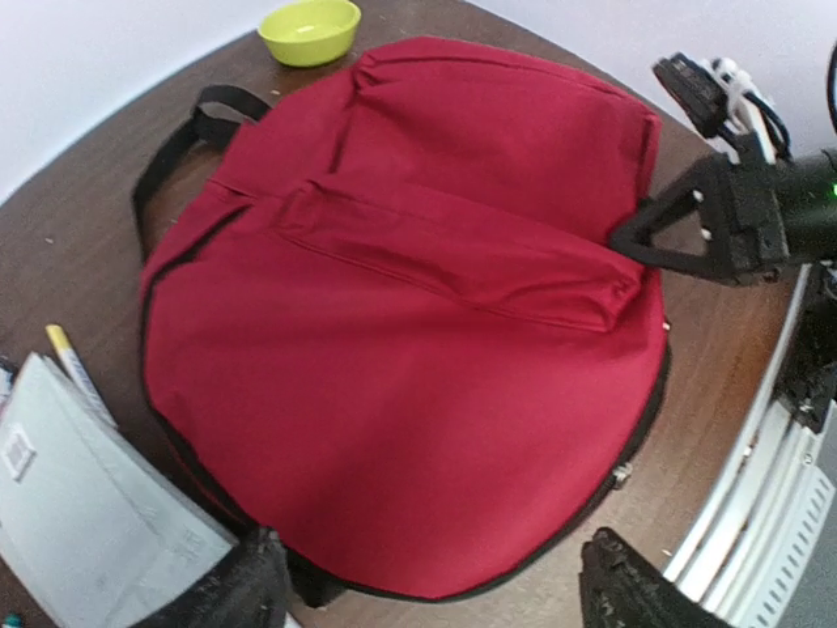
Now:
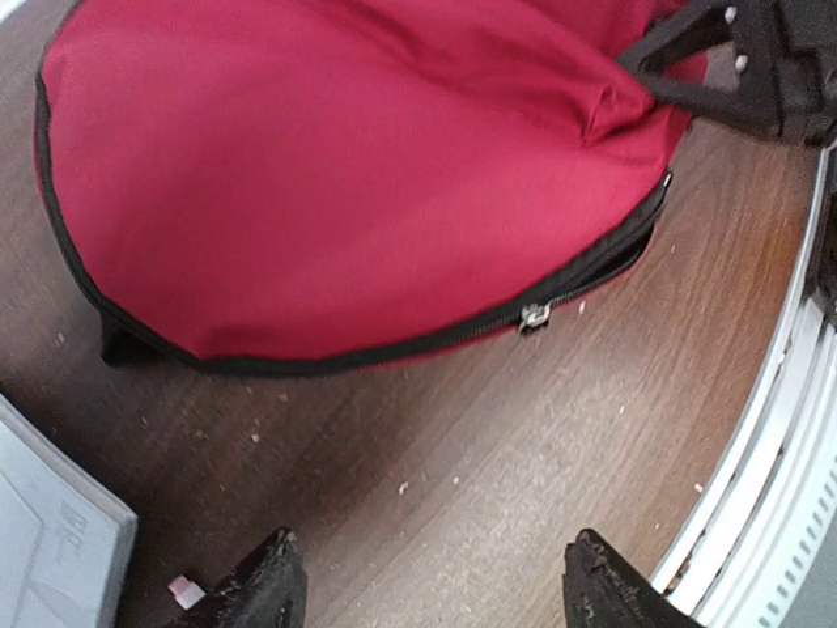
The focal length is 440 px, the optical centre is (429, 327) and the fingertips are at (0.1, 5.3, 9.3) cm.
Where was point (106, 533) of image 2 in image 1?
[219, 551]
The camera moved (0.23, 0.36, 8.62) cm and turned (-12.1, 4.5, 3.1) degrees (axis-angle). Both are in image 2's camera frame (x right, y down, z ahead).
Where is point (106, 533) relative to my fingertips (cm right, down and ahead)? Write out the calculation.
Match in image 1: (219, 551)
Lens distortion: too large to triangulate
Estimated depth: about 13.0 cm
Right of the camera: about -12.9 cm
Down from the camera: about 8.2 cm
Offset = (right, down, depth) - fingertips = (-12.9, 8.2, 13.0) - (0.1, 5.3, 9.3) = (-13.0, 2.9, 3.7) cm
Would closing now pinch that exact spot? no
